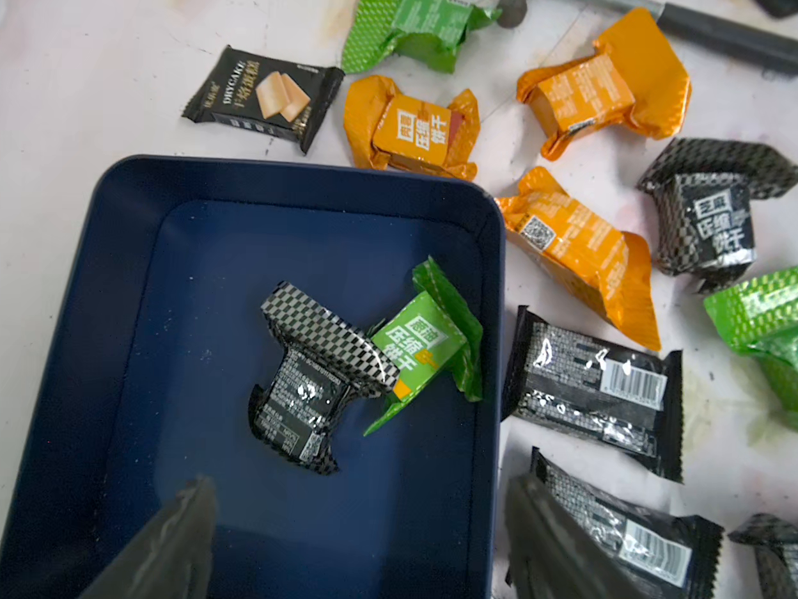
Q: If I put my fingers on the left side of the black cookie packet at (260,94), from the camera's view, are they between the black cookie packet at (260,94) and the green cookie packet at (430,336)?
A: no
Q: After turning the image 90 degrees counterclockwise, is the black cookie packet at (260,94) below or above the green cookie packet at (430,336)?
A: below
